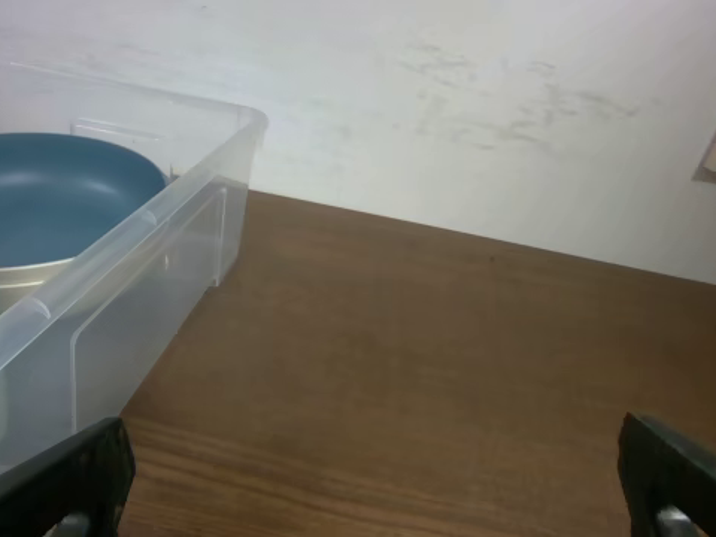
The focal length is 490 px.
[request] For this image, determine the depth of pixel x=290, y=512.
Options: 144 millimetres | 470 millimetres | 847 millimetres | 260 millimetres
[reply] 260 millimetres
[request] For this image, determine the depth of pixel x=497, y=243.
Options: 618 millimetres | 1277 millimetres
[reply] 618 millimetres
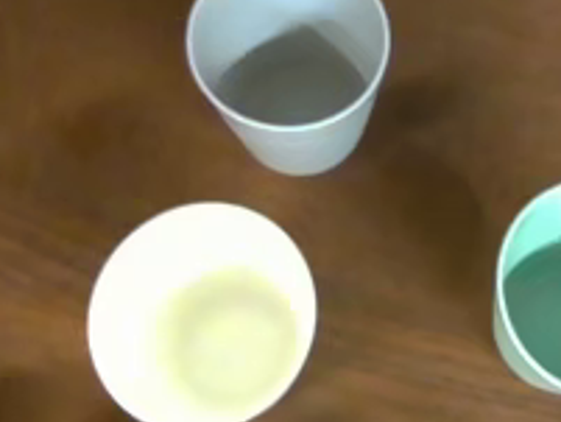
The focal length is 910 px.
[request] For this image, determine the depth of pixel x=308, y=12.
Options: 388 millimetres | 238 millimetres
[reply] 388 millimetres
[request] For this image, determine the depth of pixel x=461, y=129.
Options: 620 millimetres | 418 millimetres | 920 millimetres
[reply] 418 millimetres
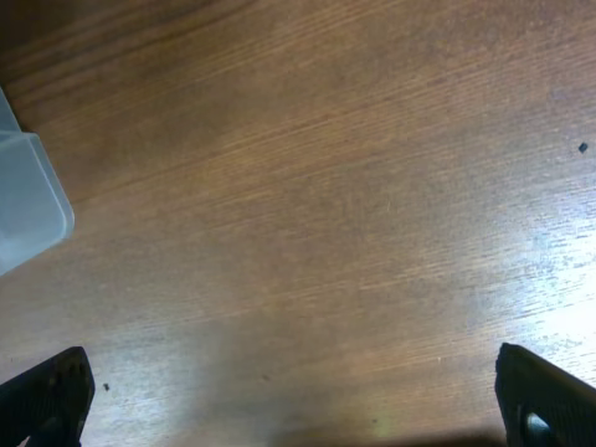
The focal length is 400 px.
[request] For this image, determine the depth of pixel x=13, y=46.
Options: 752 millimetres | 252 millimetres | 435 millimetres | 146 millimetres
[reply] 252 millimetres
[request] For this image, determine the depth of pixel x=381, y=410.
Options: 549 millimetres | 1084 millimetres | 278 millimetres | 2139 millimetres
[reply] 278 millimetres
